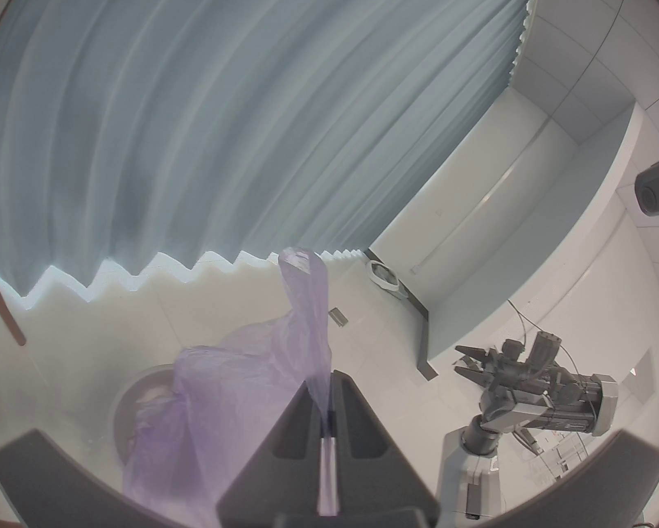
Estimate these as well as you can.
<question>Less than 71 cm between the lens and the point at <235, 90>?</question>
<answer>yes</answer>
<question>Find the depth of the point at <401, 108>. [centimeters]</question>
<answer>Looks like 84.0 cm.</answer>
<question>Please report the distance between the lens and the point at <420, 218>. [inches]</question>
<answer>It's roughly 81.2 in from the lens.</answer>
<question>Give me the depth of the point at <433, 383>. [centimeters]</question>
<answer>Its depth is about 129.4 cm.</answer>
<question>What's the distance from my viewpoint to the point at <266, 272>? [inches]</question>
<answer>Close to 41.2 in.</answer>
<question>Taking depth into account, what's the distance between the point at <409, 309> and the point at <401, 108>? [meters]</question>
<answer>Around 1.744 m, point to point.</answer>
